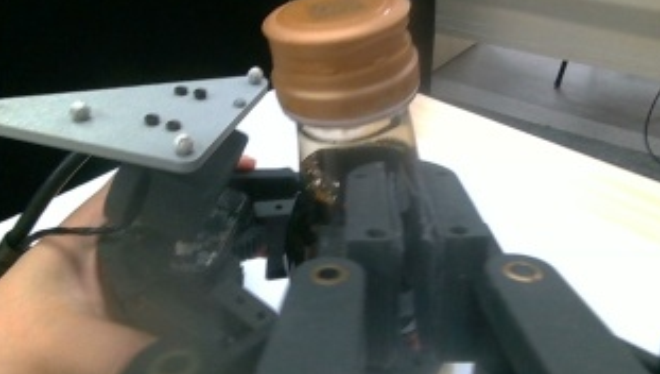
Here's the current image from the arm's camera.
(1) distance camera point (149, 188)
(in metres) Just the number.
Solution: 0.161
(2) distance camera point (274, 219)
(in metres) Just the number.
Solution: 0.203
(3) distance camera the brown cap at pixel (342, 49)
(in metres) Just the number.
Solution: 0.106
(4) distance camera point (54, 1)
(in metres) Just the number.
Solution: 0.818
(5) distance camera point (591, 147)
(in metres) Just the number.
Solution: 1.499
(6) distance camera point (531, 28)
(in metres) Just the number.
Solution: 1.466
